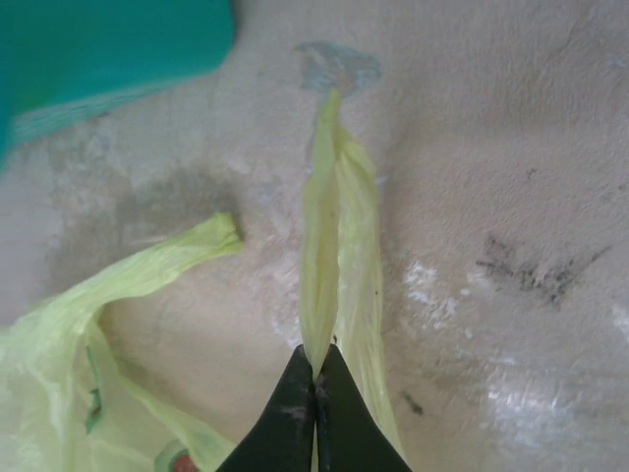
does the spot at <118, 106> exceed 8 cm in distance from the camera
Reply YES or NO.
YES
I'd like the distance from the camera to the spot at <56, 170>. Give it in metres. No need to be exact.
Close to 0.24 m.
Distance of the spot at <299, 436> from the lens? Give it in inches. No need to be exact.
It's 2 in away.
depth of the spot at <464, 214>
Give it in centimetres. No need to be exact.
It's roughly 13 cm from the lens.
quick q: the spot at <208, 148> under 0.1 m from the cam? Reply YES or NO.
NO
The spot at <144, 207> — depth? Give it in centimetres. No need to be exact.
Approximately 21 cm.
